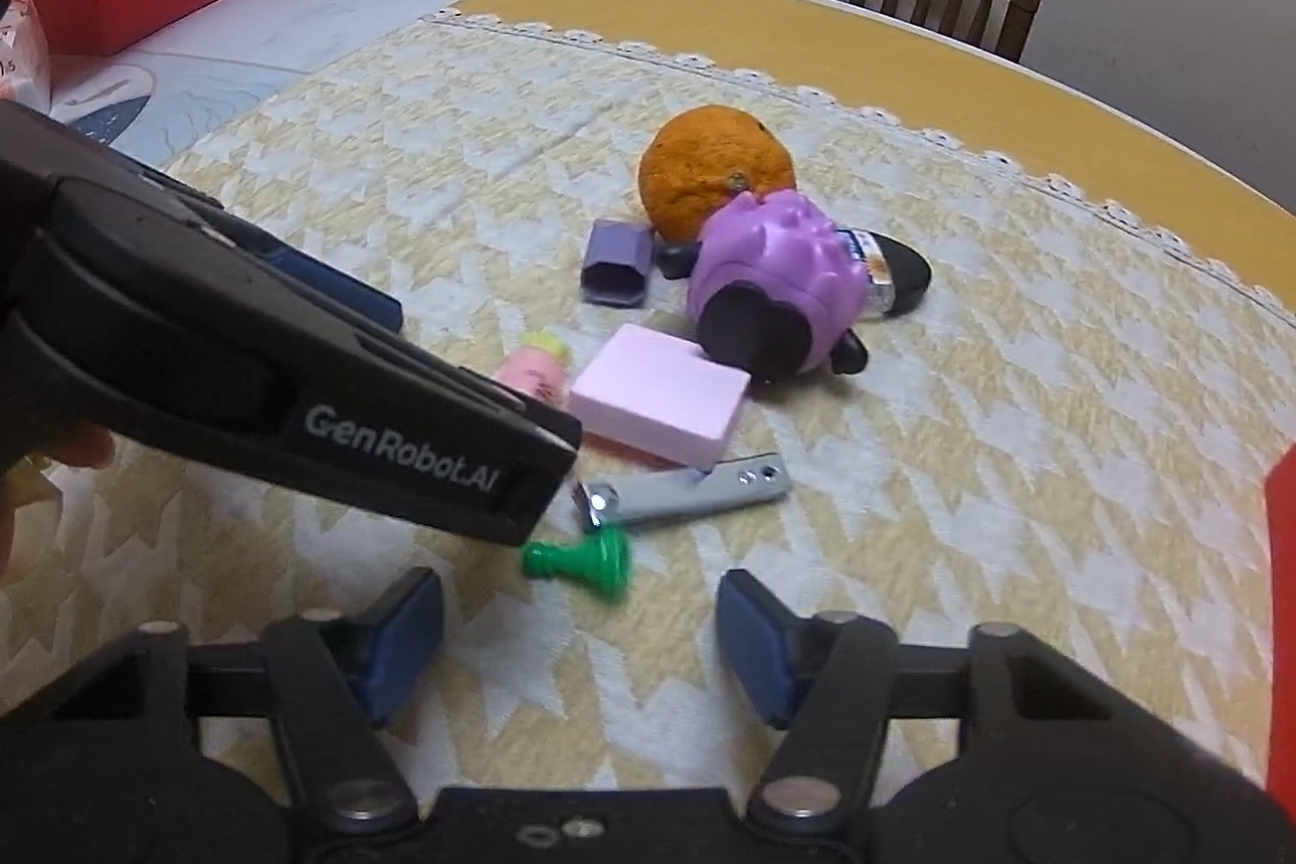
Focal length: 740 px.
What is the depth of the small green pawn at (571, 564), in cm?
17.8
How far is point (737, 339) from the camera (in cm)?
20.2
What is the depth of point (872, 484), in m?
0.195
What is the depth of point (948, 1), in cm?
85.8
